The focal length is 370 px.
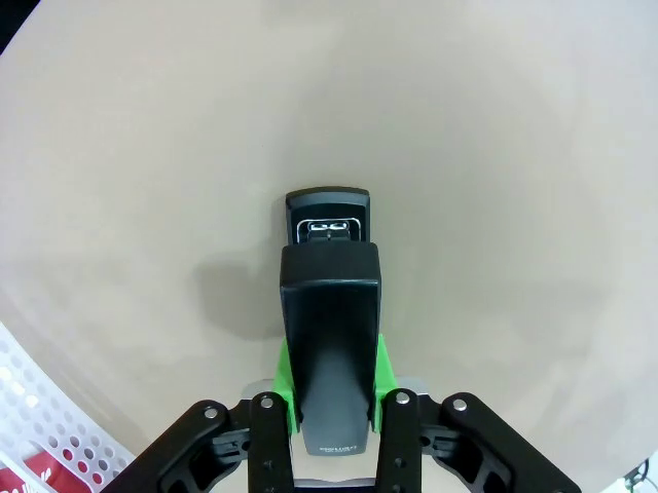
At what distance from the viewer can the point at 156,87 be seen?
12.5cm

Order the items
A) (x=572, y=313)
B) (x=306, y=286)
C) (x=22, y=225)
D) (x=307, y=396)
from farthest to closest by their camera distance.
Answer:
(x=572, y=313), (x=22, y=225), (x=307, y=396), (x=306, y=286)

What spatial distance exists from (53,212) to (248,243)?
99 mm

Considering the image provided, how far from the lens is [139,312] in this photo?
16.4 centimetres

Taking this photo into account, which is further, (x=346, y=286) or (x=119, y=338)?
(x=119, y=338)

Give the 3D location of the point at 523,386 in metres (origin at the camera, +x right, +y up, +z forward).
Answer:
(0.114, -0.078, 0.190)

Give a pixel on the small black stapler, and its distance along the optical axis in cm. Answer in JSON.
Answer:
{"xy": [329, 329], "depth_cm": 10.2}

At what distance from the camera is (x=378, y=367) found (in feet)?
0.40

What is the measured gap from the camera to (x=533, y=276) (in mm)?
161

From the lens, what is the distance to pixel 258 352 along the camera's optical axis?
17.3 cm

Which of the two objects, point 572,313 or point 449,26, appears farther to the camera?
point 572,313

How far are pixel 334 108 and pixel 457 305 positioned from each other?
10.3 cm

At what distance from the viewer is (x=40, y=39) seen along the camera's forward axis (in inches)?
4.32

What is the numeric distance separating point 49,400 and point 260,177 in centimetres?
19.2

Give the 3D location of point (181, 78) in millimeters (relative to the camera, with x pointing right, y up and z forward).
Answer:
(-57, 67, 124)

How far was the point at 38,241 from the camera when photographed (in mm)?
147

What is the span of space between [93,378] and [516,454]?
215 mm

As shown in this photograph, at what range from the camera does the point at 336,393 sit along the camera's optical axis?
0.12m
